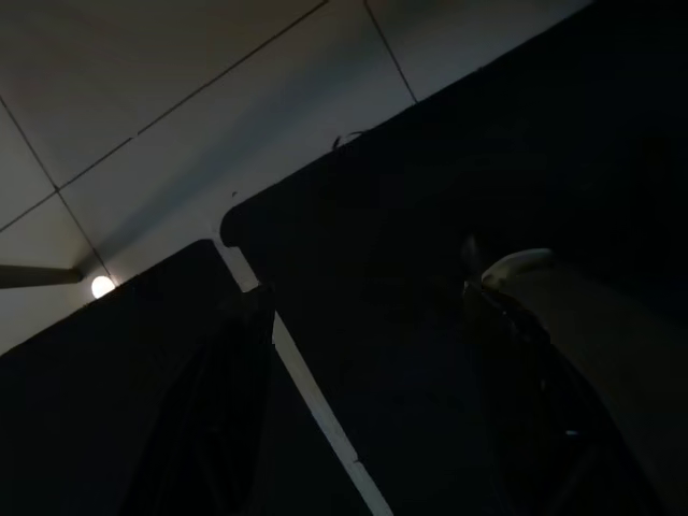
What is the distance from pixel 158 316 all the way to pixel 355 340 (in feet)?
0.923

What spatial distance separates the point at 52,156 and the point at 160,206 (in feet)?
0.654

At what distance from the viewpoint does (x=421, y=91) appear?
0.502m

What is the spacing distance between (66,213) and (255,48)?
36.8 cm

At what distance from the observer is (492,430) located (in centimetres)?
9.2

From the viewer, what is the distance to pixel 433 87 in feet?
1.635

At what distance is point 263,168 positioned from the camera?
0.543m

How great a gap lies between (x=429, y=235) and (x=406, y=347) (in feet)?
0.454

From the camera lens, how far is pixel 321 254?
0.533 meters

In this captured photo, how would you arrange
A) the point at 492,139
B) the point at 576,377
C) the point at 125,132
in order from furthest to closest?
the point at 125,132 > the point at 492,139 > the point at 576,377

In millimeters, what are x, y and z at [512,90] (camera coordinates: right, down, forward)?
(188, -188, 479)

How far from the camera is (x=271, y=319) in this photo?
102 millimetres

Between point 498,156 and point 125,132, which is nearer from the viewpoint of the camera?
point 498,156

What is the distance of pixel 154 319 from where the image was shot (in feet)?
1.975

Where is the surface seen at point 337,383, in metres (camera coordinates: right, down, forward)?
(-0.009, 0.156, 0.544)

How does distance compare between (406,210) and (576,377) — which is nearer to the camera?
(576,377)

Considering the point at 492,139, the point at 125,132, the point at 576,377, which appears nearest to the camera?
the point at 576,377

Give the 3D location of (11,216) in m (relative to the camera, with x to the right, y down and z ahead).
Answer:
(-0.505, -0.065, 0.646)

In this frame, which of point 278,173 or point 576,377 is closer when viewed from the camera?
point 576,377

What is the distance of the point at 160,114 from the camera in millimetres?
580

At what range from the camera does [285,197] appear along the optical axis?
538mm

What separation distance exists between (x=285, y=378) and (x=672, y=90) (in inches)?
21.59

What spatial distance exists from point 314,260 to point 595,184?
0.332 meters
